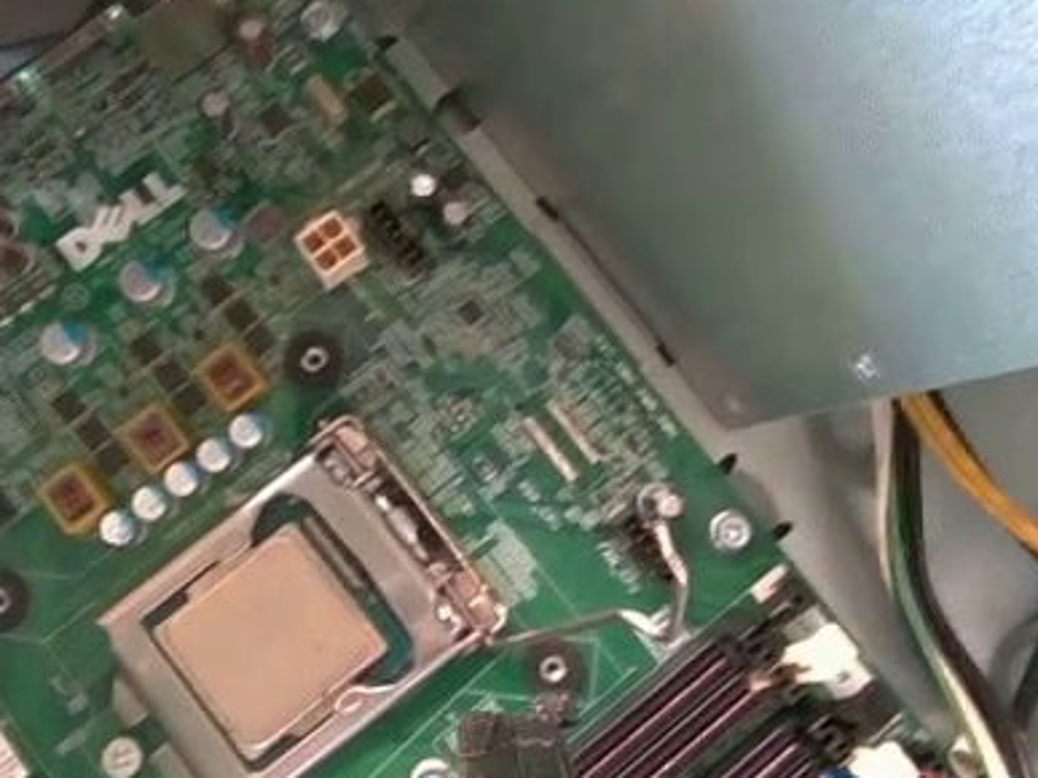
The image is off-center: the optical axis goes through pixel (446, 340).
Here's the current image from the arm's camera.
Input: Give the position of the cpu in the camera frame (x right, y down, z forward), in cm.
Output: (-3.5, 5.6, 19.6)
